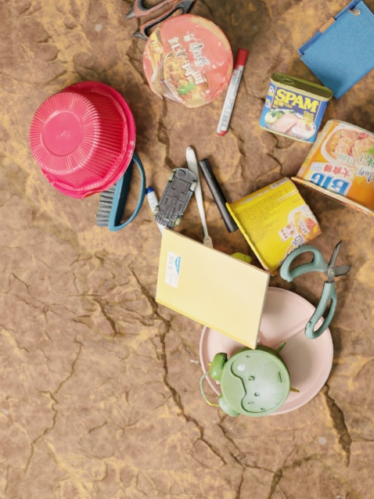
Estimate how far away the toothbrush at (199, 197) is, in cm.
121.0
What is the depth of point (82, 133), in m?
1.119
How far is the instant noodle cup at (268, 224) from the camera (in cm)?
115.6
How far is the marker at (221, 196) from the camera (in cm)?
120.5
